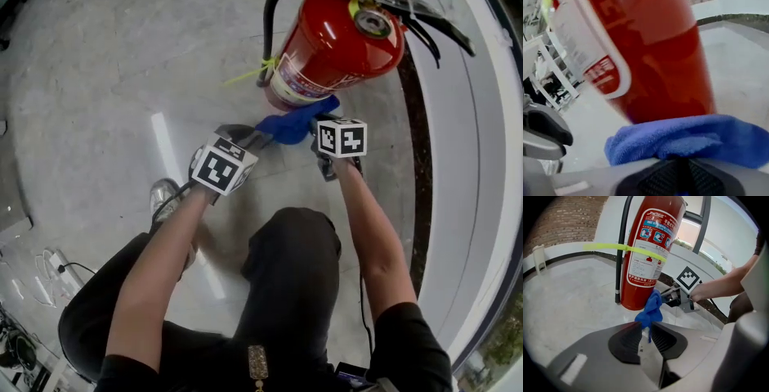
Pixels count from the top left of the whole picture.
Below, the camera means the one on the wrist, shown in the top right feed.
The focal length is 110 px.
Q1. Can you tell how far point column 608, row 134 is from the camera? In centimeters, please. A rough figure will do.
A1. Roughly 27cm from the viewpoint.

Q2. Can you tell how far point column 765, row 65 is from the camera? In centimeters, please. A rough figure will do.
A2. Roughly 14cm from the viewpoint.

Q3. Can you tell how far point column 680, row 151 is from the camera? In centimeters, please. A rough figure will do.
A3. Roughly 9cm from the viewpoint.

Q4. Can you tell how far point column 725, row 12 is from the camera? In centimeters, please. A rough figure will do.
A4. Roughly 82cm from the viewpoint.

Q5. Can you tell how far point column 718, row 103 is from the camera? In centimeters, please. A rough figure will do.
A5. Roughly 15cm from the viewpoint.

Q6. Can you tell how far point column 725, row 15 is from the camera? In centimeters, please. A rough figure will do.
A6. Roughly 86cm from the viewpoint.

